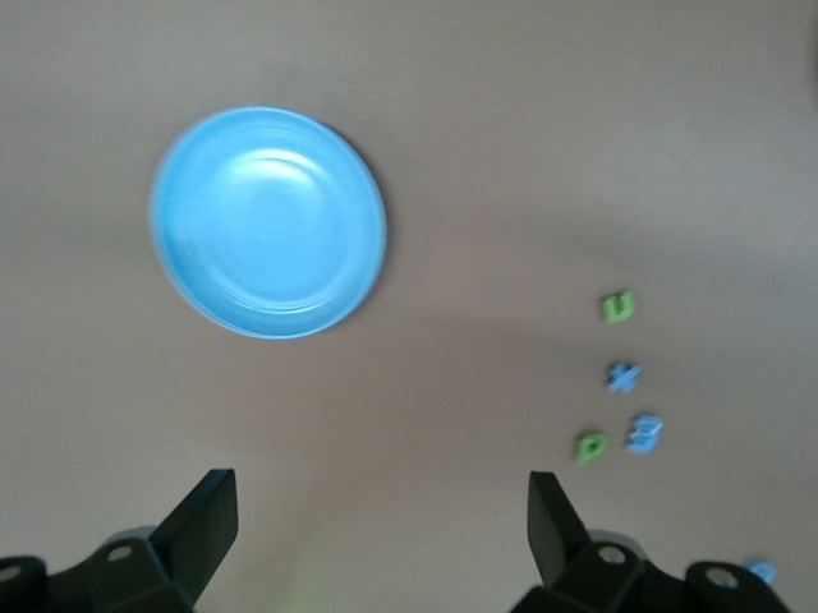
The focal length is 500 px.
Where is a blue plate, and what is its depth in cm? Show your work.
Pixel: (269, 220)
Opposite edges: (150, 222), (385, 222)
Size in pixels = 385 - 150 = 235 px
Physical size ≈ 20.3 cm
Depth = focal length * physical size / size in pixels = 500 * 20.3 / 235 = 43.2 cm
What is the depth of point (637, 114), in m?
0.413
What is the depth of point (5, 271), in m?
0.470
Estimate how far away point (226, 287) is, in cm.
46.3
